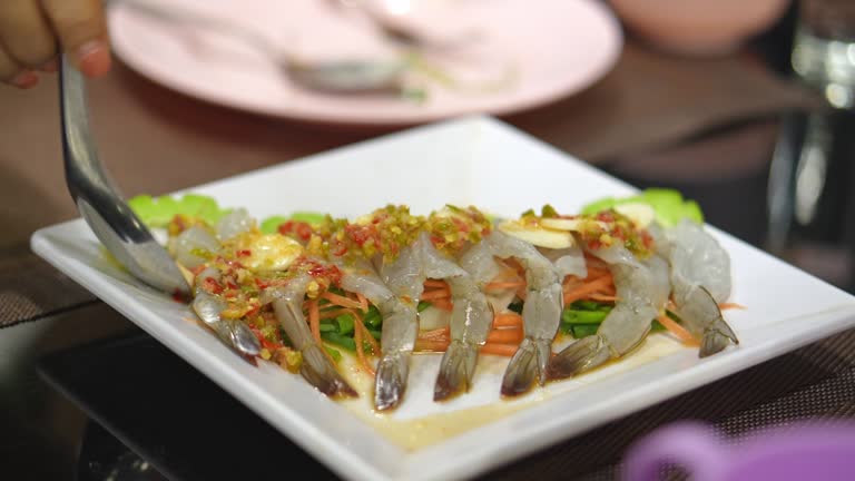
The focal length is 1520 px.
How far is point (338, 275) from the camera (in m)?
0.548
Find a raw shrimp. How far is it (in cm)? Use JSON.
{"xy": [408, 316], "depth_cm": 53.4}
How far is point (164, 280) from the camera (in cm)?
54.7
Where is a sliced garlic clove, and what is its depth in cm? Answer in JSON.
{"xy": [538, 235], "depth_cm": 56.5}
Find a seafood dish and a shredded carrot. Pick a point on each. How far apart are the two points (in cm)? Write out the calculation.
Seafood dish: at (451, 287), depth ≈ 55.4 cm
Shredded carrot: at (361, 349), depth ≈ 53.9 cm
Offset across the image ≈ 3.9 cm
Depth offset = 55.4 - 53.9 = 1.5 cm
Total distance = √(offset across the image² + depth offset²) = √(3.9² + 1.5²) = 4.2 cm
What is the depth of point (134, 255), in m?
0.547
